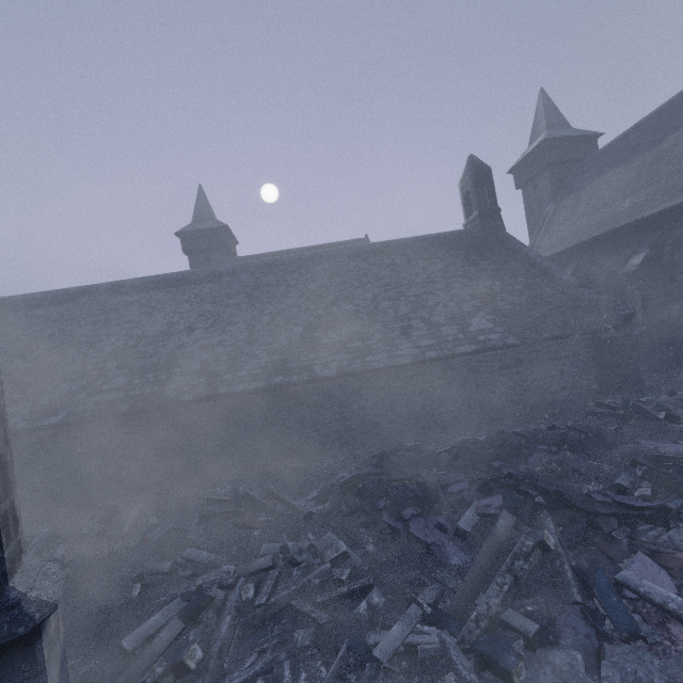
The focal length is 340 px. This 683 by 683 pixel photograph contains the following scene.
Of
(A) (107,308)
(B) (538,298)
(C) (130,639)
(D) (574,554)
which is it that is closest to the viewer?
(C) (130,639)

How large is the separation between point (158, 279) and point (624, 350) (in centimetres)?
2078

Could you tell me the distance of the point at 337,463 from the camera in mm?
10336

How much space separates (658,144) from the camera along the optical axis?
16516 millimetres

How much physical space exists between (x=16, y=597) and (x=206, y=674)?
2793 mm

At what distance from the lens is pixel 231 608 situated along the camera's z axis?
186 inches

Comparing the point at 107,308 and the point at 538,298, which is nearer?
the point at 538,298

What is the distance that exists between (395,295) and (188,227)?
71.9 feet

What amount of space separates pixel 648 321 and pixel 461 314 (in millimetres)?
8739

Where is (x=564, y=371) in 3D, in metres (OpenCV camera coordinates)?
(8.23, 1.13, 12.63)

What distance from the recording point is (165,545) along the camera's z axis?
22.4 feet

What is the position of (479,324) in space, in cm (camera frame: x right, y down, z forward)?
(534, -64, 1319)

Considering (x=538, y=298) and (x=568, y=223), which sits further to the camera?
(x=568, y=223)

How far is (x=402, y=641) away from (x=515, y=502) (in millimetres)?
2885

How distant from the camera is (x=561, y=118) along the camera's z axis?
24875 mm

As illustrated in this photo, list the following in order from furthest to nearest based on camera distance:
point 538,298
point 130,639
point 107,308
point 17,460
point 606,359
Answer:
point 107,308 > point 538,298 > point 606,359 > point 17,460 > point 130,639

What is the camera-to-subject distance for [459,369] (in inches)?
485

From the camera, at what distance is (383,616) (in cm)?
449

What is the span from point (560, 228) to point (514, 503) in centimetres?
2154

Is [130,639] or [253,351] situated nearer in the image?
[130,639]

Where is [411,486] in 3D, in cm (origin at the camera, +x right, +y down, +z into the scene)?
(146, 302, 714)

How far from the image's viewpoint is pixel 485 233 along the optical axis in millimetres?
18344

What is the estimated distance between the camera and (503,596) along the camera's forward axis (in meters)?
4.23
